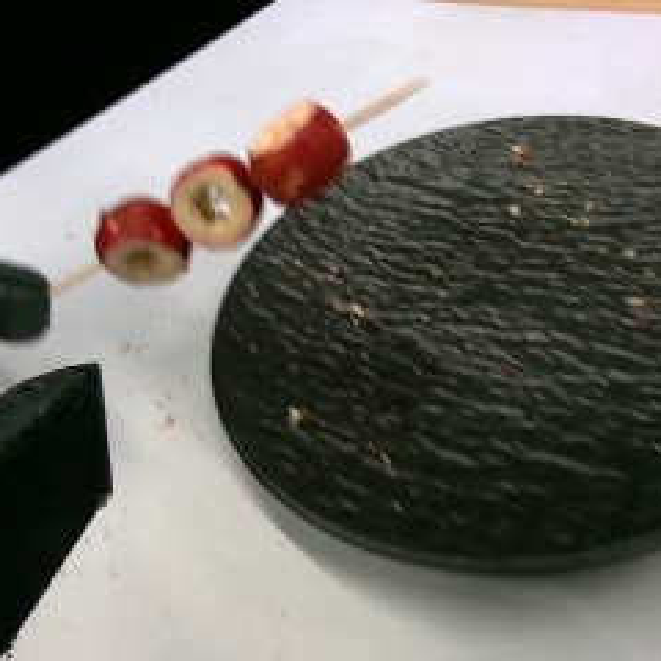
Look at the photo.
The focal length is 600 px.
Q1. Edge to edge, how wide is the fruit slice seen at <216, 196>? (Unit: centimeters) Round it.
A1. Close to 3 cm.

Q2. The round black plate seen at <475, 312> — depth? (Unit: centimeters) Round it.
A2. 22 cm or so.

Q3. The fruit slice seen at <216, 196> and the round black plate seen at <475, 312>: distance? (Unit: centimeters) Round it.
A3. It comes to 10 cm.

